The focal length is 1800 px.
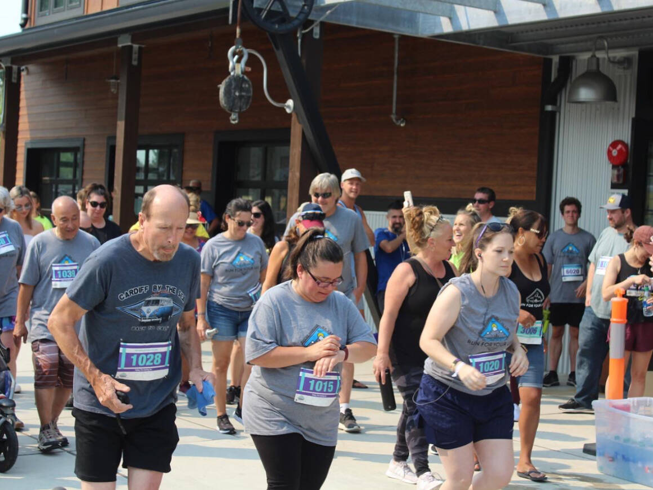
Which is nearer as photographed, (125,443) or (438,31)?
(125,443)

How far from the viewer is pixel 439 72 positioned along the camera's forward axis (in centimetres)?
2186

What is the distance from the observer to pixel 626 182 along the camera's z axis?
18749mm

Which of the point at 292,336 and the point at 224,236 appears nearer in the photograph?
the point at 292,336

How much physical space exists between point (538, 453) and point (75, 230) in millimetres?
3889

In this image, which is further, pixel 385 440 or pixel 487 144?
pixel 487 144

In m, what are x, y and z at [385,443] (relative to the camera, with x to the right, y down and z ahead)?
(0.46, 1.54, 13.89)

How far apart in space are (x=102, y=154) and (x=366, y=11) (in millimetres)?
15713

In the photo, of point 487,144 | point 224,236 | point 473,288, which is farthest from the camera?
point 487,144

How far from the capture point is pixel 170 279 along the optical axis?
25.2 feet

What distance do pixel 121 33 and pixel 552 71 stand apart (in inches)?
223

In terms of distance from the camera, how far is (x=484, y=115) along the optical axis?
20.9 m

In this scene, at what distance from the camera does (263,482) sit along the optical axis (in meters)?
11.6

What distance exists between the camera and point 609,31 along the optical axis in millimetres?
17580

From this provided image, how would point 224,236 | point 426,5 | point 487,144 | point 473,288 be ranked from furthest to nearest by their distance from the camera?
point 487,144 > point 426,5 > point 224,236 > point 473,288

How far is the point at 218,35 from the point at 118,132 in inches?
197

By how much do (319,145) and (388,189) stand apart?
16.0 feet

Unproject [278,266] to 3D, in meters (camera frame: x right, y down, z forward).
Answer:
(-0.34, 0.15, 12.70)

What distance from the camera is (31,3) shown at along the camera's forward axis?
3106 centimetres

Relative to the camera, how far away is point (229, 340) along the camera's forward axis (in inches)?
567

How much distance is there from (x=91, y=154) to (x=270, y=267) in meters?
21.4

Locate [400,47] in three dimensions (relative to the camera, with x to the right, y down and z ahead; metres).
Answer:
(0.94, -2.51, 22.73)

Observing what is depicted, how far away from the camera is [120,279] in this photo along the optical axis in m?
7.44
